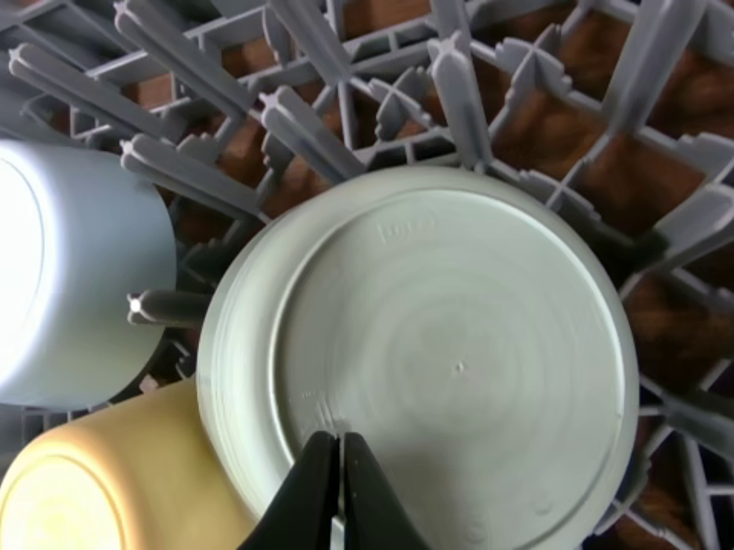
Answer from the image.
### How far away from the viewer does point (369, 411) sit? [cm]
Maybe 11.6 centimeters.

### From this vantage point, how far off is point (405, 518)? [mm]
I'd estimate 62 millimeters.

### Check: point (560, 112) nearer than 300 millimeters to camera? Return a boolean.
True

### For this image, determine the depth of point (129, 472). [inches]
I'd say 4.5 inches.

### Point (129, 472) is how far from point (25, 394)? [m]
Looks like 0.094 meters.

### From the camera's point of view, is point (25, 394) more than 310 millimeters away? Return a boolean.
False

